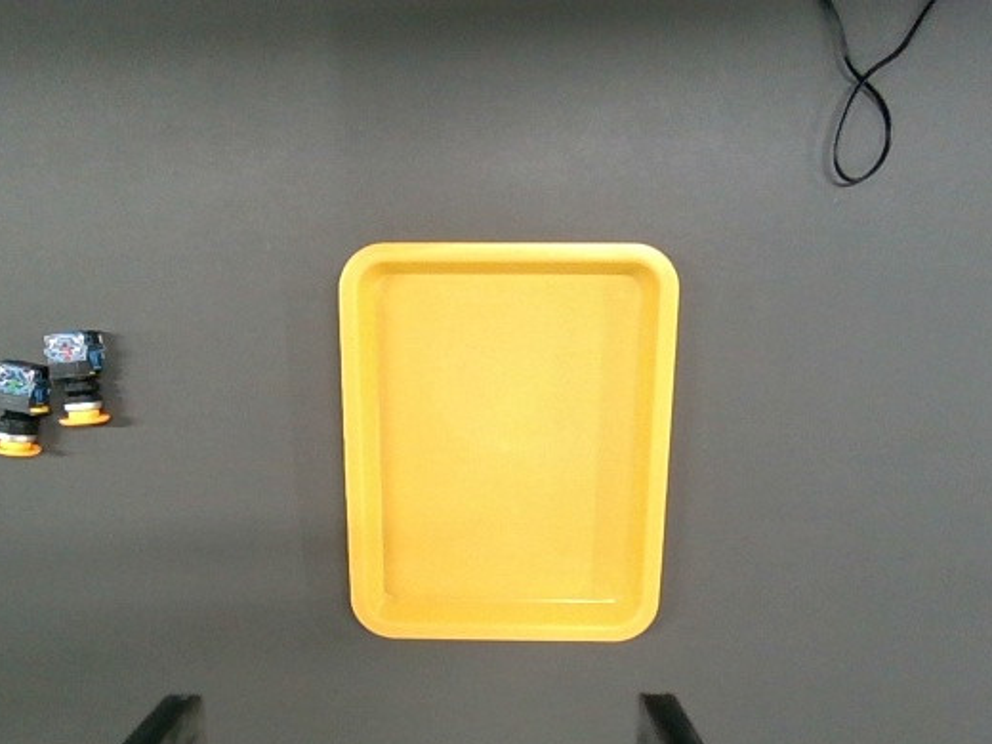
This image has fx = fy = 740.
### To pick up the yellow tray, how wide is it across?
The yellow tray: about 262 millimeters.

